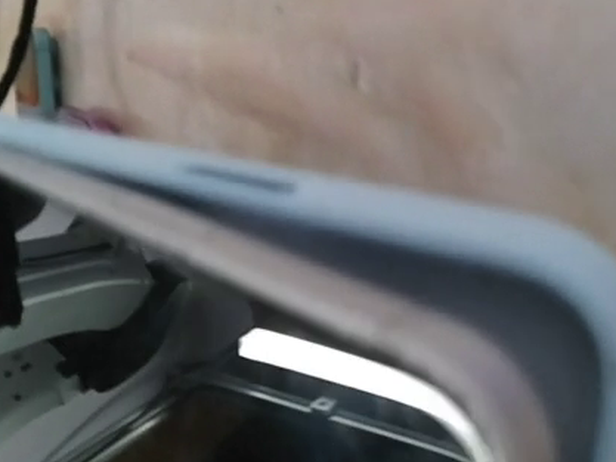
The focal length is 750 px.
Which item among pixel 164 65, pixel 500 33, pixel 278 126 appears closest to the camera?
pixel 500 33

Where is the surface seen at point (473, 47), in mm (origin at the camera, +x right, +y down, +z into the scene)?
(28, -32, 127)

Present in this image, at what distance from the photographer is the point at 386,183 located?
0.491 feet

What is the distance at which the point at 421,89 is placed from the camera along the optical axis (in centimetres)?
13.9

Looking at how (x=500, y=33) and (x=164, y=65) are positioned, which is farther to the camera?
(x=164, y=65)

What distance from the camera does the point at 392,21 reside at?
14.5cm

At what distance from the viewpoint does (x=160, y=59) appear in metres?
0.25

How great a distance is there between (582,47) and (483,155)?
2.7cm

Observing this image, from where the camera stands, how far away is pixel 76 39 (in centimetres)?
33.7

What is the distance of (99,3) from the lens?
30.3cm

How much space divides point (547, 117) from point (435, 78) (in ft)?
0.09

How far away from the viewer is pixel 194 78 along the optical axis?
227 millimetres

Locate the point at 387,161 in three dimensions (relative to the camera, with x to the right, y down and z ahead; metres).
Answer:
(0.016, -0.014, 0.149)

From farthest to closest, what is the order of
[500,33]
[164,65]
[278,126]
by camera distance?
[164,65], [278,126], [500,33]

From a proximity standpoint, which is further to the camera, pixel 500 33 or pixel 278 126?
pixel 278 126

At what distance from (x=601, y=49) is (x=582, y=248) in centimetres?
3.0

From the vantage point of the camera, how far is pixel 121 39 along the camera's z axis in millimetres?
281

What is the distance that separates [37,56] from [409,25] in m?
0.27

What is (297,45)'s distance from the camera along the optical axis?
0.17m

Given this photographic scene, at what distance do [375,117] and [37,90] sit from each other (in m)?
0.26

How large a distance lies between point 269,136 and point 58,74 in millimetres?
220

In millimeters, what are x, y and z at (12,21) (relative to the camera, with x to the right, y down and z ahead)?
(-193, -137, 470)
